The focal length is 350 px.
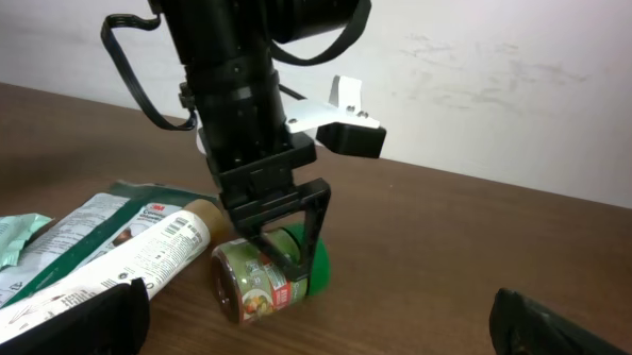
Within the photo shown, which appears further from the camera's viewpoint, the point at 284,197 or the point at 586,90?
the point at 586,90

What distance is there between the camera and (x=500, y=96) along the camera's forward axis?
54.1 centimetres

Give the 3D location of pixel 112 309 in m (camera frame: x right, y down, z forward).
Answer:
(-0.048, 0.031, 0.079)

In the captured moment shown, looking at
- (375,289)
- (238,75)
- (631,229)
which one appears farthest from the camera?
(631,229)

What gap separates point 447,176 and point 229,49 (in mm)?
477

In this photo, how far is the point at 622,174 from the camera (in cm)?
54.5

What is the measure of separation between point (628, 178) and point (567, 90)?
0.177m

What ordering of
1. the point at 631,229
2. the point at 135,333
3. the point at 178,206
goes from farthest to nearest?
the point at 631,229
the point at 178,206
the point at 135,333

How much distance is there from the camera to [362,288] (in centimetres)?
33.9

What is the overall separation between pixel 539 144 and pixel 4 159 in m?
0.806

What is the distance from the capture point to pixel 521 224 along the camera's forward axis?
0.476 meters

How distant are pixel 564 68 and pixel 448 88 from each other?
0.159m

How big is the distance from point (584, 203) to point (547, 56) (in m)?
0.244

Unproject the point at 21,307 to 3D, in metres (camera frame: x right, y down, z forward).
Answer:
(-0.197, 0.087, 0.225)

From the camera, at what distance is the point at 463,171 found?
60.4cm

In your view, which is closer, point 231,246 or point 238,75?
point 238,75

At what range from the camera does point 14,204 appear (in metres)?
0.396

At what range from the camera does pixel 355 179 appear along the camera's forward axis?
0.544m

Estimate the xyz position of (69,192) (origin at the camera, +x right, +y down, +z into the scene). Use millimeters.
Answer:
(-310, 19, 427)

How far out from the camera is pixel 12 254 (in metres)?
0.293

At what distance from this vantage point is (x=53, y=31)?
2.268 ft

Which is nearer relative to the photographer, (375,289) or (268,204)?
(268,204)

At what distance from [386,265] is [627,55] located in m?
0.454
